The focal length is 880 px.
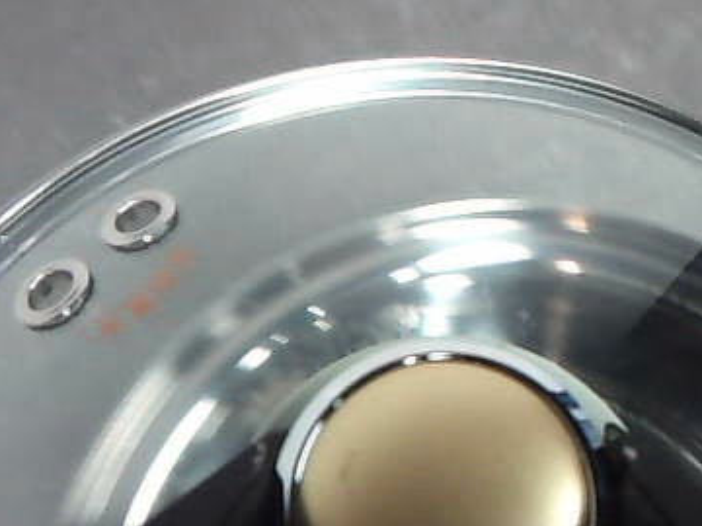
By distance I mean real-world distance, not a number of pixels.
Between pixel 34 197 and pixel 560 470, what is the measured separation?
0.395 feet

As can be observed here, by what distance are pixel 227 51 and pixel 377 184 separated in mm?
398

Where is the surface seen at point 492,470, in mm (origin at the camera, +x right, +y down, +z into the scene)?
(17, 26, 108)

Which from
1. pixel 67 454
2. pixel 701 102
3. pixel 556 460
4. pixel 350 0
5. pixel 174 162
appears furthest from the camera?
pixel 350 0

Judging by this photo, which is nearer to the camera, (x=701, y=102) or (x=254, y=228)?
(x=254, y=228)

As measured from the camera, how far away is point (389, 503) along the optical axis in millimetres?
107

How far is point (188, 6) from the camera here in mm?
580

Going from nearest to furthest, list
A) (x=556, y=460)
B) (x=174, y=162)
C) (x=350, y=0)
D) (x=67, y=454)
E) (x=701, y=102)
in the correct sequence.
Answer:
(x=556, y=460) < (x=67, y=454) < (x=174, y=162) < (x=701, y=102) < (x=350, y=0)

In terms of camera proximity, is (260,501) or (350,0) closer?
(260,501)

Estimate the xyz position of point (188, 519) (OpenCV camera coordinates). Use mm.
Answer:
(-18, 29, 103)

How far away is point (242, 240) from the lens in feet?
0.58

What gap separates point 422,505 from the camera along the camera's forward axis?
0.11 meters

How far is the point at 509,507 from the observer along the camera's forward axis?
0.347 ft

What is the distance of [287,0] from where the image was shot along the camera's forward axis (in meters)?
0.57

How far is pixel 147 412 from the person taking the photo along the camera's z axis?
0.17 metres

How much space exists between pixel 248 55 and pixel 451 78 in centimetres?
38.0

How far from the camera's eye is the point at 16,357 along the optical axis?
0.551 ft

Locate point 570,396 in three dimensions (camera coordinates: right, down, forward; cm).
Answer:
(2.9, 1.8, 11.3)

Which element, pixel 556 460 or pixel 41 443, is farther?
pixel 41 443

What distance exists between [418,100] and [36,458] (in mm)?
100

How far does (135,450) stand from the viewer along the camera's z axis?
0.16 m

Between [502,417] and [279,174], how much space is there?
3.41 inches

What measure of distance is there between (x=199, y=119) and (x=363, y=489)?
10.3cm
